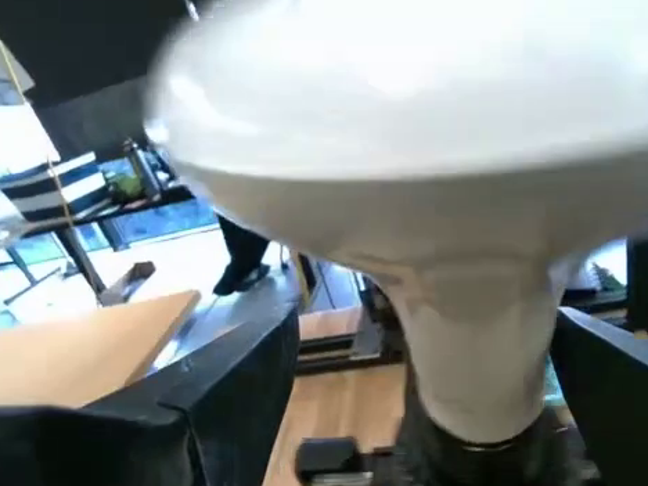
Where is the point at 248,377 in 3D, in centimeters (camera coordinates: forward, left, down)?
(8.0, 1.3, 2.3)

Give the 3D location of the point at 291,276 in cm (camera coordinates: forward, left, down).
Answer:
(251.7, 17.2, 18.5)

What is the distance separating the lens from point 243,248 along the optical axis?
8.317ft

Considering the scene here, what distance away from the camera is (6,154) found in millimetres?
3086

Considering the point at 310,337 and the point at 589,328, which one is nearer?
the point at 589,328

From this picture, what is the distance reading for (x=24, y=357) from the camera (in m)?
0.968

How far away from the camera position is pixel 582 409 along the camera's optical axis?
8.4 cm

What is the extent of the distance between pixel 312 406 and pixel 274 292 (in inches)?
67.84

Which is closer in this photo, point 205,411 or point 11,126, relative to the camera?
point 205,411

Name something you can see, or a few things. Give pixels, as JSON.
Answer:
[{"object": "black socket", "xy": [481, 460]}]

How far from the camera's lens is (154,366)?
861mm

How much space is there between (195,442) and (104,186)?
7.524 feet

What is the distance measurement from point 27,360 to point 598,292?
1076 mm

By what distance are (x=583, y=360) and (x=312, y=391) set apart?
0.685 metres

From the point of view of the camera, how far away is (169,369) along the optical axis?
0.247 ft

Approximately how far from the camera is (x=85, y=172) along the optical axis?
206.7cm

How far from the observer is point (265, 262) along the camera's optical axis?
105.53 inches

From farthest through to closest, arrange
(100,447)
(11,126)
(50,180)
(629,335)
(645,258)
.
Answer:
(11,126) → (50,180) → (645,258) → (629,335) → (100,447)
